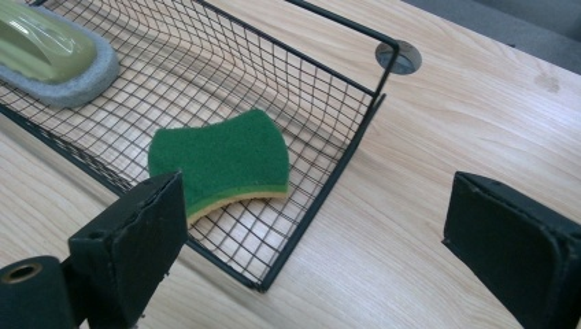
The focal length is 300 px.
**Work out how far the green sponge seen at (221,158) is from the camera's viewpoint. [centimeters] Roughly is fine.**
22 cm

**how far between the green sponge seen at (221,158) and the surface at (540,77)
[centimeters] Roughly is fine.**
34 cm

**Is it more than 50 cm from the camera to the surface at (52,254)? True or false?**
false

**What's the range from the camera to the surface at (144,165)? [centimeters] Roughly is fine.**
25 cm

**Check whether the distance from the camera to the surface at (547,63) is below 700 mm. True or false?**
true

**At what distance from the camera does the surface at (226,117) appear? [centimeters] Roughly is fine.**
27 cm

